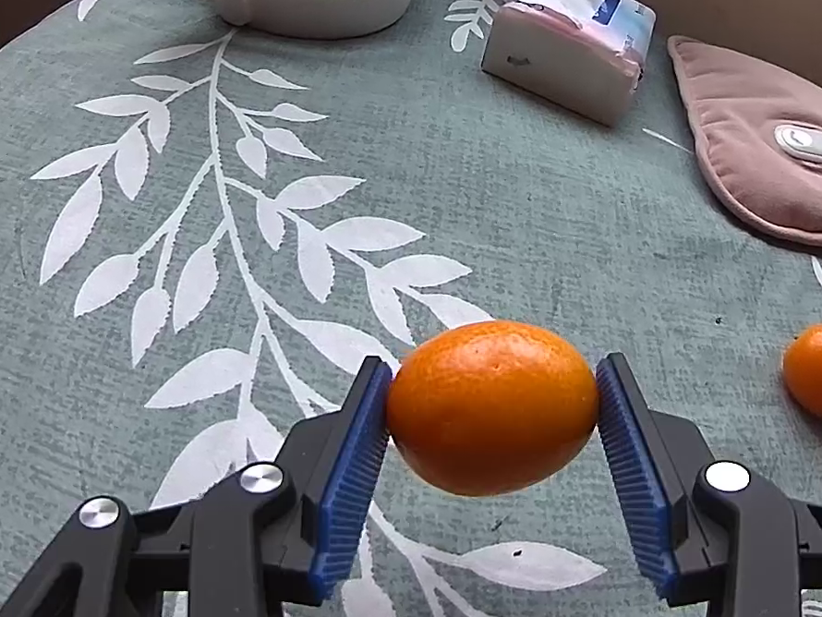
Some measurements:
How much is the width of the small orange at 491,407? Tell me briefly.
roughly 4.3cm
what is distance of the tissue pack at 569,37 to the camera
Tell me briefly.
31.7cm.
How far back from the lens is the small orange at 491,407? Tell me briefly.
About 10.3cm.
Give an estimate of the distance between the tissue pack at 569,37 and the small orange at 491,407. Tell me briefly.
About 26.1cm.
